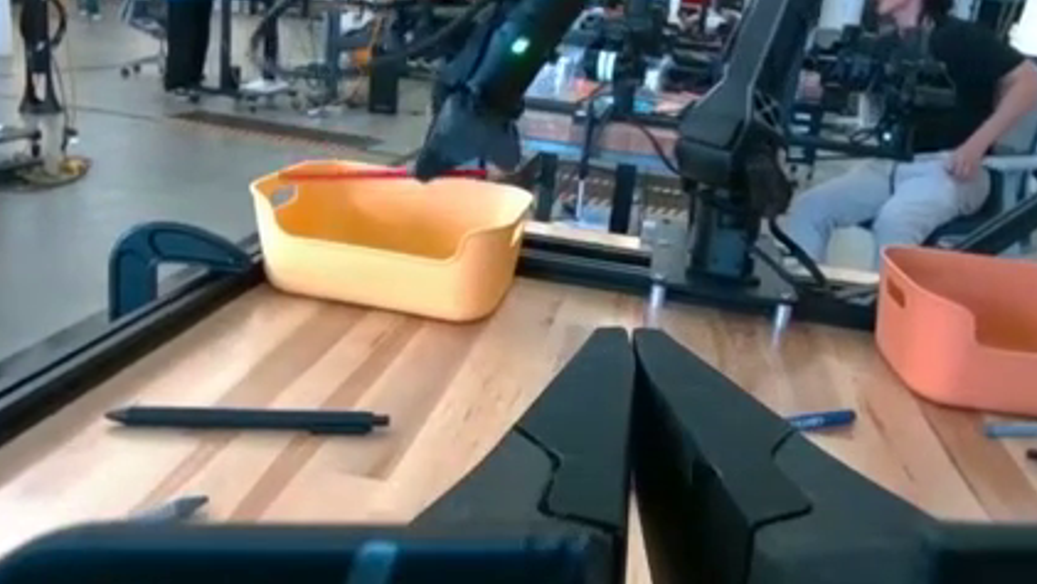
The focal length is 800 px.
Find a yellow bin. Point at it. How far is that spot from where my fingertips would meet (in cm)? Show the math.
Where the fingertips would meet: at (643, 370), depth: about 11.0 cm
Yellow bin: at (358, 250), depth: about 58.6 cm
Forward = object depth - fingertip depth = 58.6 - 11.0 = 47.6 cm
Right of the fingertips: about -16.5 cm
Down from the fingertips: about -0.5 cm
Distance = sqrt(forward^2 + right^2 + down^2) = sqrt(47.6^2 + (-16.5)^2 + (-0.5)^2) = 50.4 cm
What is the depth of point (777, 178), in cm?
67.0
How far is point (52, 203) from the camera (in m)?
3.423
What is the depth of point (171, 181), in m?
3.871
